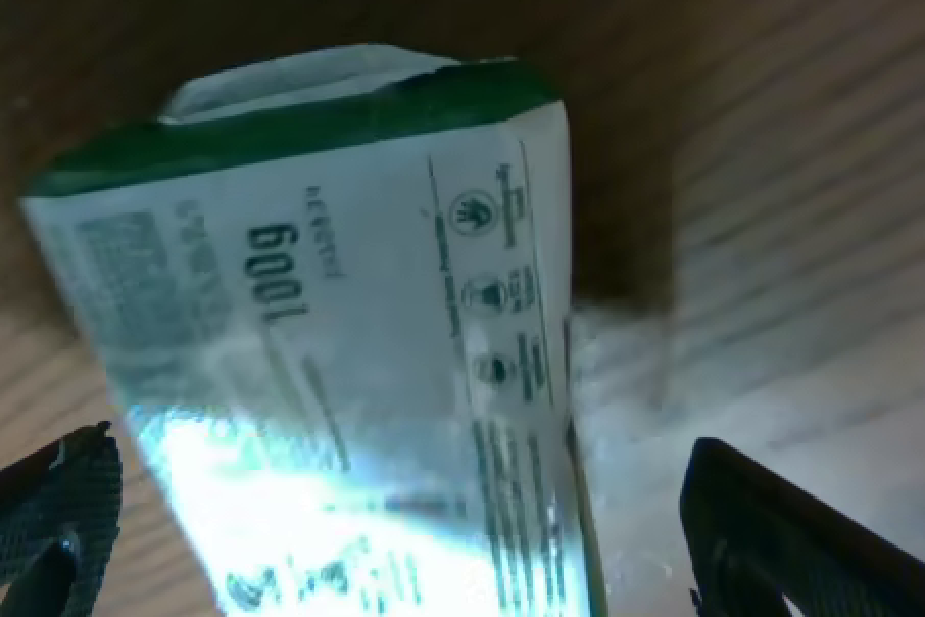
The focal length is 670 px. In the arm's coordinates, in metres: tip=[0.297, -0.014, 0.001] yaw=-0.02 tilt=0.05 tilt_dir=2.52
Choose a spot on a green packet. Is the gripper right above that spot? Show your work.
Green packet: at (303, 235)
Going straight down, the gripper lands at: (392, 489)
Gap right in the picture ≈ -0.009 m
Gap up in the picture ≈ 0.044 m
Picture right, in the arm's axes = (cos(yaw), sin(yaw)) = (cos(-0.02), sin(-0.02)) = (1.000, -0.020)
Picture up, in the arm's axes = (-sin(yaw), cos(yaw)) = (0.020, 1.000)
Move = gap right * picture right + gap up * picture up = -0.009 * (1.000, -0.020) + 0.044 * (0.020, 1.000) = (-0.008, 0.044) m
New position = tip + move = (0.297, -0.014) + (-0.008, 0.044) = (0.289, 0.030) m
Distance to move = sqrt((-0.008)^2 + 0.044^2) = 0.045 m
Lined up (within 0.02 m)? 0.045 >= 0.02, so no
